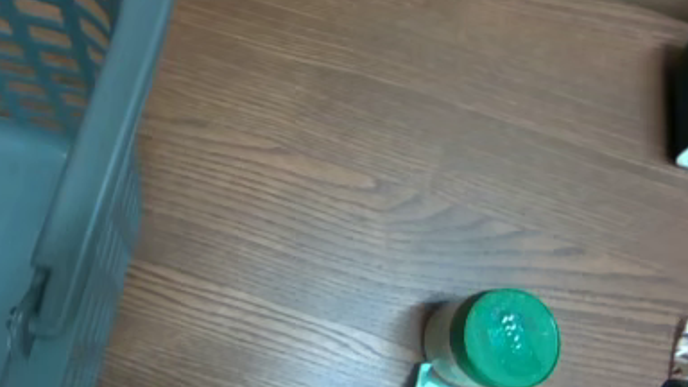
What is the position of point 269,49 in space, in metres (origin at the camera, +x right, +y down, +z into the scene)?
(-0.065, -0.124, 0.502)

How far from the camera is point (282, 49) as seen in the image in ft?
1.653

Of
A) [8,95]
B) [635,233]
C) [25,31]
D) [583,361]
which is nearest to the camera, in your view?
[25,31]

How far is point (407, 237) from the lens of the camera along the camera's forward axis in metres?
0.478

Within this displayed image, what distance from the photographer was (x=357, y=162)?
1.601 feet

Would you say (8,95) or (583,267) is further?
(583,267)

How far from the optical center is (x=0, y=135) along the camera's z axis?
0.408 meters

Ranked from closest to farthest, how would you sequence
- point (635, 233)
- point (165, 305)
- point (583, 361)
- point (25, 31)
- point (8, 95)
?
point (25, 31), point (8, 95), point (165, 305), point (583, 361), point (635, 233)

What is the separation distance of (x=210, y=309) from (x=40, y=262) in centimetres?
28.2

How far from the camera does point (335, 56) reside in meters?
0.512

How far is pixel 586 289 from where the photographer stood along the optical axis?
0.494m

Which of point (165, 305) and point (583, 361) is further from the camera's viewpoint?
point (583, 361)

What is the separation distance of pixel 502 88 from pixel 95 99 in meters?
0.423

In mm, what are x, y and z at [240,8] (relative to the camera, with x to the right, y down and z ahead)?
(-91, -162, 508)

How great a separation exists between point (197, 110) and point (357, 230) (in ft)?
0.537

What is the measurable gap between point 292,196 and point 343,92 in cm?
10.3

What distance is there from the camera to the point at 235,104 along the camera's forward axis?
1.583 feet

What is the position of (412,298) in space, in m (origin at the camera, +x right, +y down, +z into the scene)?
(0.054, 0.083, 0.465)

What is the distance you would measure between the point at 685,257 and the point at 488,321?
9.62 inches

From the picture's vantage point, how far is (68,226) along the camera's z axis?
0.163 metres

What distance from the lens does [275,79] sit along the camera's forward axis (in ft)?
1.625

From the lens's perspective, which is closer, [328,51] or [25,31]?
[25,31]

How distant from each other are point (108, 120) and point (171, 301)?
282 millimetres
